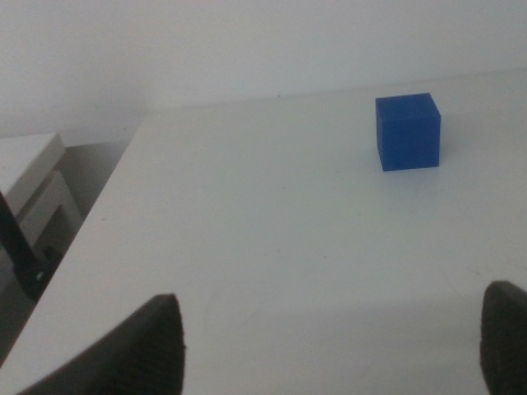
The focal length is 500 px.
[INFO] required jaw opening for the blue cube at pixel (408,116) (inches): 2.1
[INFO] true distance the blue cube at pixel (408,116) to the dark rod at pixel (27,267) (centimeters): 39.4
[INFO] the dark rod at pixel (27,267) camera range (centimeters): 49.1
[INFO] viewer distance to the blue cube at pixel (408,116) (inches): 16.4
